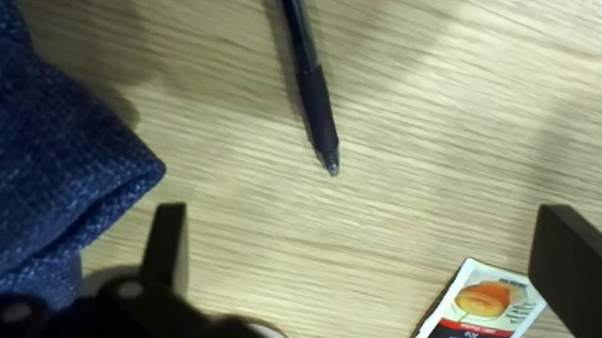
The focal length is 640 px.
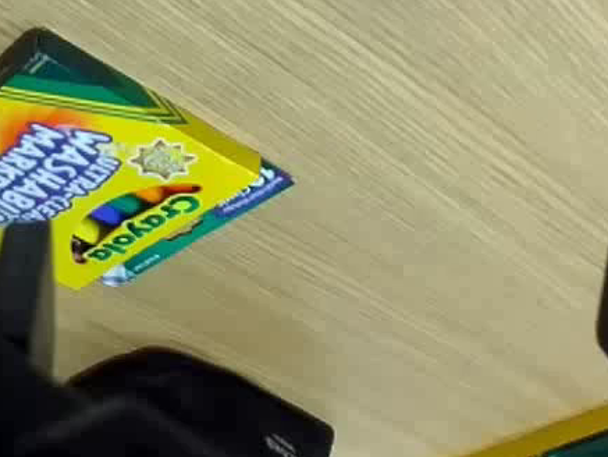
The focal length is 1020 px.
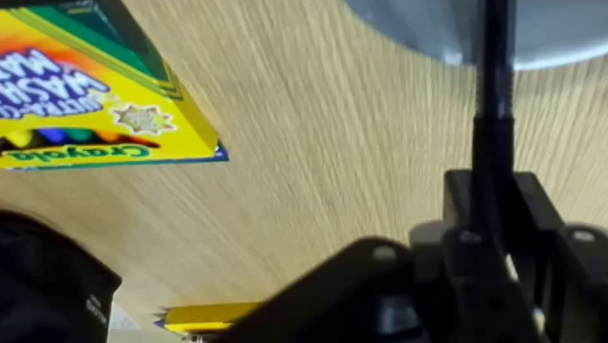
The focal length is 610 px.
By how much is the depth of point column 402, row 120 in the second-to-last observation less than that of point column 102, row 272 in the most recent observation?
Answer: 9.6 centimeters
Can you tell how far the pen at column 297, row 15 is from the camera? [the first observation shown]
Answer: 24.0 centimeters
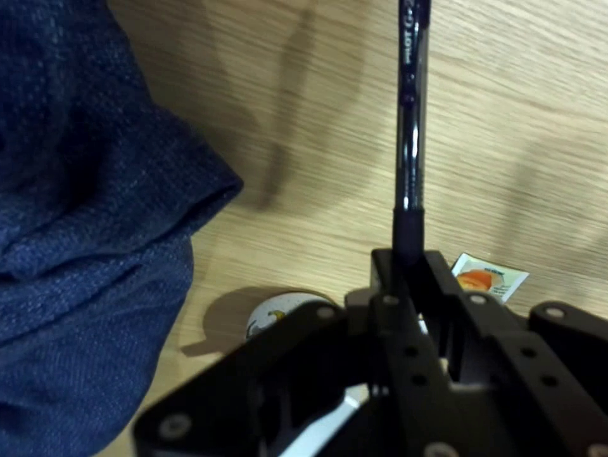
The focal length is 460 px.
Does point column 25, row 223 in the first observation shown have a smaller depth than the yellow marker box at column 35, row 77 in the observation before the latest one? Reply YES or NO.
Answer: YES
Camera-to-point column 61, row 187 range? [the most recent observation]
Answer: 19.0 centimeters
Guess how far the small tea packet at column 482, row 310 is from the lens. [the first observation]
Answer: 35.0 centimeters
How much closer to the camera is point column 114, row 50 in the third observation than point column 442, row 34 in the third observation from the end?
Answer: 18.6 centimeters
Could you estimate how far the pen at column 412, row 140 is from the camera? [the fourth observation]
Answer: 15.3 centimeters
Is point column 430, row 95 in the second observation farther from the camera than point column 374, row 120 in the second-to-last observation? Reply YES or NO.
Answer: YES
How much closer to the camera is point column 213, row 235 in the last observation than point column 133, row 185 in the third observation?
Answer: 14.3 centimeters
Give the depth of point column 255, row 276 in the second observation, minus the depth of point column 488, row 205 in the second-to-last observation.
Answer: 49.8 centimeters
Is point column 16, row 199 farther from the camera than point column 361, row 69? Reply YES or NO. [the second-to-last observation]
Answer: YES
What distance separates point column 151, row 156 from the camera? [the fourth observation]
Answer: 19.7 centimeters
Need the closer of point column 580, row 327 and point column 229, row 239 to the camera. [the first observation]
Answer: point column 580, row 327
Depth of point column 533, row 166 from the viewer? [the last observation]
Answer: 28.6 centimeters
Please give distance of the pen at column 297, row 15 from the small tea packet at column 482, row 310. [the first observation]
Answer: 19.7 centimeters
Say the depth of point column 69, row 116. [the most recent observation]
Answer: 17.5 centimeters
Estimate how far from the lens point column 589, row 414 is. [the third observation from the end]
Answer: 82.0 centimeters
